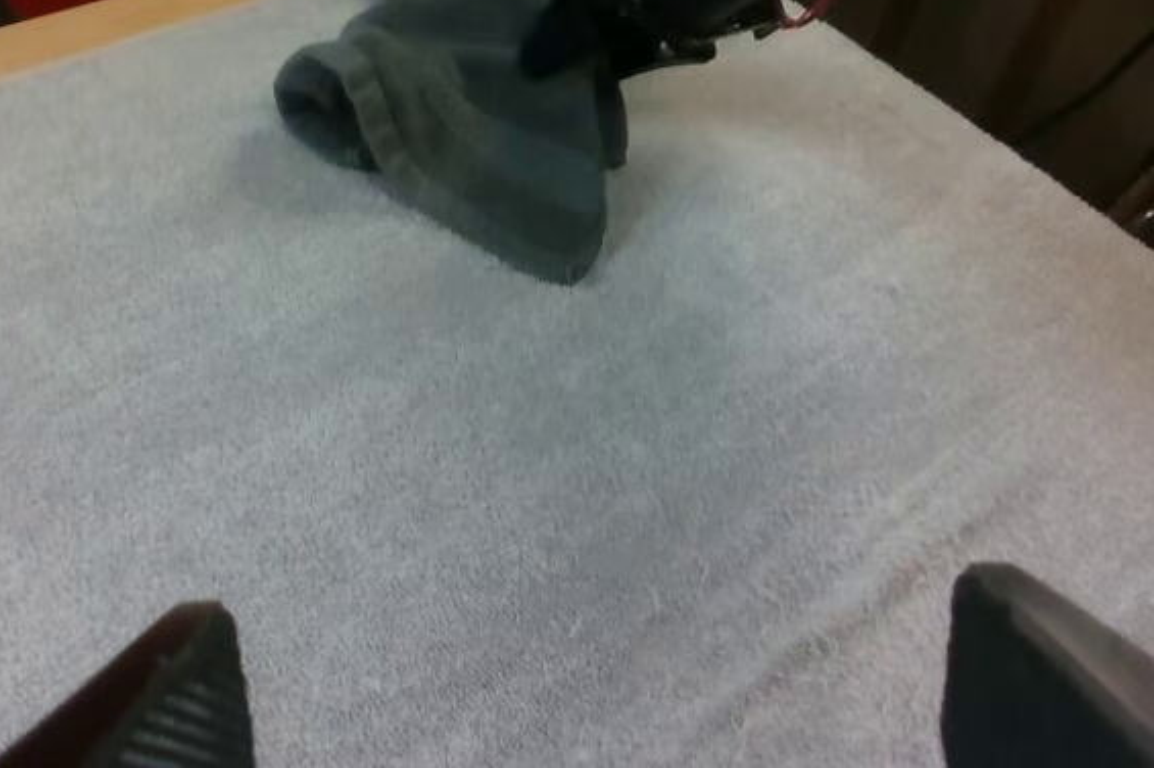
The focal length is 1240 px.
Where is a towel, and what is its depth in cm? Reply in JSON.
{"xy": [458, 133], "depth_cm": 55.7}
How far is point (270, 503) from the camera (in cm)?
45.2
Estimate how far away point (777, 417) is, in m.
0.528
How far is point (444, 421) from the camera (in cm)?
49.2
